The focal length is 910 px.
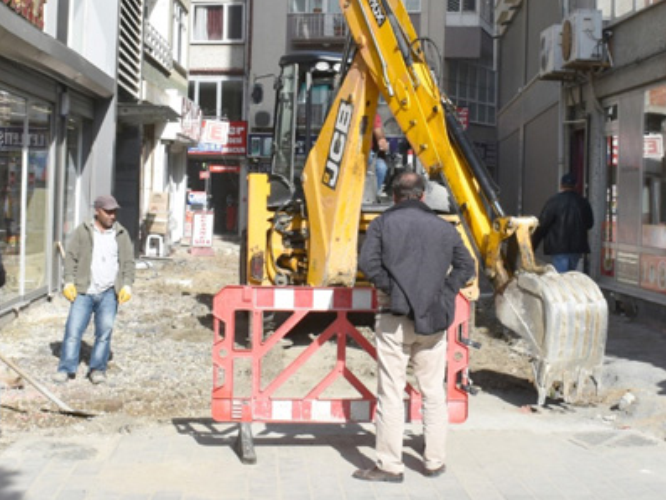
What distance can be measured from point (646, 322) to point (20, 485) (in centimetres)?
924

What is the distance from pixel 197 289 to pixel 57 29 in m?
5.02

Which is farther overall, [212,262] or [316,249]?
[212,262]

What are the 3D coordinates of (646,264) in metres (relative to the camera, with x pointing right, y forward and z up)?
(4.37, 12.84, -0.19)

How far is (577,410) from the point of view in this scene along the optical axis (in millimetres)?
7675

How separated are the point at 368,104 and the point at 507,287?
2076mm

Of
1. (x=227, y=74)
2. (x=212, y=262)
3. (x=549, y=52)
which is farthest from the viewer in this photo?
(x=227, y=74)

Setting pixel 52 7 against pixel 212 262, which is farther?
pixel 212 262

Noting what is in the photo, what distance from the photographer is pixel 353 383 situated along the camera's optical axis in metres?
6.42

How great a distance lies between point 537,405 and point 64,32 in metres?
8.88

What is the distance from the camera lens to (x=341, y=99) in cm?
826

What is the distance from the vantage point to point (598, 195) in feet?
48.5

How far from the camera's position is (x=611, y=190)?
14.3m

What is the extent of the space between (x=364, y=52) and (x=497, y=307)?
2.47 m

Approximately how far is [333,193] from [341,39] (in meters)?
25.0

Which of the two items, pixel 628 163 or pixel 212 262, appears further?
pixel 212 262

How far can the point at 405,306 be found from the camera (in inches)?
214

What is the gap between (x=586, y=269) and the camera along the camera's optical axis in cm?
1479

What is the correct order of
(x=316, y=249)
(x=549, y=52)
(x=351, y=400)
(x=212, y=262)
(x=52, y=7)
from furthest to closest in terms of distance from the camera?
(x=212, y=262) → (x=549, y=52) → (x=52, y=7) → (x=316, y=249) → (x=351, y=400)

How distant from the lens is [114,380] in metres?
8.44

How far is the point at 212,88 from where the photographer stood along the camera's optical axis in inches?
1365

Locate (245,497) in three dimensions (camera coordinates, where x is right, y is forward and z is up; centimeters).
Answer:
(-50, 523, -140)

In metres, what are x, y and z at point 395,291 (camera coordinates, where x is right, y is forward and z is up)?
(0.37, 5.47, -0.24)
